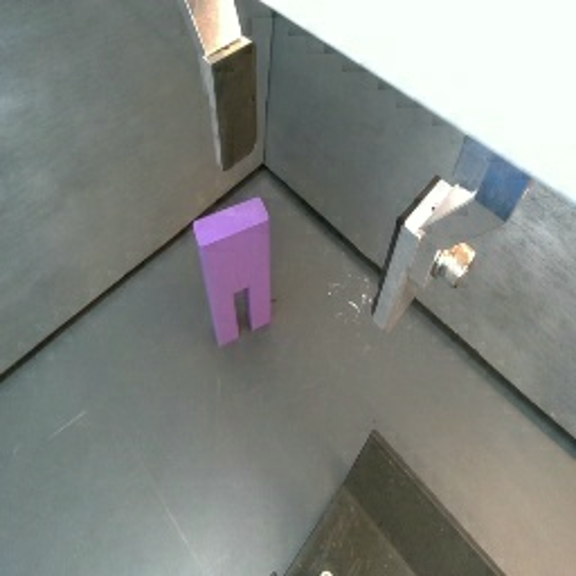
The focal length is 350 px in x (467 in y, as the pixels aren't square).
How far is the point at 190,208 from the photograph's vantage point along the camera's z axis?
384 millimetres

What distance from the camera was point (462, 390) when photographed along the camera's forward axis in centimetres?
30.3

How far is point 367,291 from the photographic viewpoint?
0.352 m

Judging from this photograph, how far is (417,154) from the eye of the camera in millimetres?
338

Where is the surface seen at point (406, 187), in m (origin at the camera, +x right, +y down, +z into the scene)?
(0.122, -0.075, 0.342)

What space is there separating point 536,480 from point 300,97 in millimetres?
356

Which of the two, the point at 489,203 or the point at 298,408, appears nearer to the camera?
the point at 489,203

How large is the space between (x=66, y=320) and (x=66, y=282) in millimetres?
27

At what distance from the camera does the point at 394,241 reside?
11.7cm

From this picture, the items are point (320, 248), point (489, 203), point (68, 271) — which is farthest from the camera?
point (320, 248)

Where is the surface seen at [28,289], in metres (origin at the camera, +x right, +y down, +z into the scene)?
(-0.224, -0.001, 0.308)

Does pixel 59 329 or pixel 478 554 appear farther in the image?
pixel 59 329

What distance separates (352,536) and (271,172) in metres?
0.312

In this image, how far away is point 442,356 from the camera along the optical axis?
12.52 inches

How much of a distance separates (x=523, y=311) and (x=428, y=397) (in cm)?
9.4

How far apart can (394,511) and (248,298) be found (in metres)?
0.165

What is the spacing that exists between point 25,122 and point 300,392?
0.295 meters

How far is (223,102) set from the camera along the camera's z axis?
0.457 ft

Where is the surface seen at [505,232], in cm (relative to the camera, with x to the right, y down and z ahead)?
(19.2, -3.7, 29.9)

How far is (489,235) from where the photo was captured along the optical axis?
30.5 cm

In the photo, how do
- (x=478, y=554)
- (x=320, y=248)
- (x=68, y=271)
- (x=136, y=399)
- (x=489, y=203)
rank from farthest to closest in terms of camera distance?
(x=320, y=248), (x=68, y=271), (x=136, y=399), (x=478, y=554), (x=489, y=203)

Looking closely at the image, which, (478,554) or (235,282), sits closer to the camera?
(478,554)

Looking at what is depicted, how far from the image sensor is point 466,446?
11.06 inches
